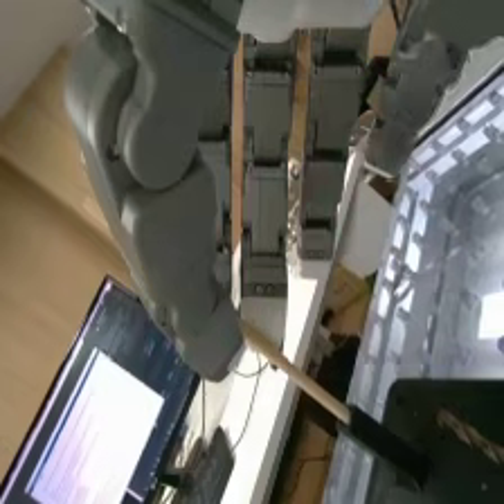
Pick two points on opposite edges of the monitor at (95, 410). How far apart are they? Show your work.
Actual span ≈ 32.3 cm
Opposite edges: (50, 387), (170, 448)
Span in pixels = √((170 - 50)² + (448 - 387)²) = 135 px
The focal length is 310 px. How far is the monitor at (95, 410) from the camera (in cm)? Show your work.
Distance = focal length × actual span / span in pixels = 310 × 32.3 / 135 = 74.2 cm
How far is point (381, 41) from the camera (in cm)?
249.8
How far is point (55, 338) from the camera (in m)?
2.232
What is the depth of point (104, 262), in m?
2.417
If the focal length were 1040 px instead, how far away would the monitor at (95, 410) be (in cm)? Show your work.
Distance = focal length × actual span / span in pixels = 1040 × 32.3 / 135 = 248.8 cm
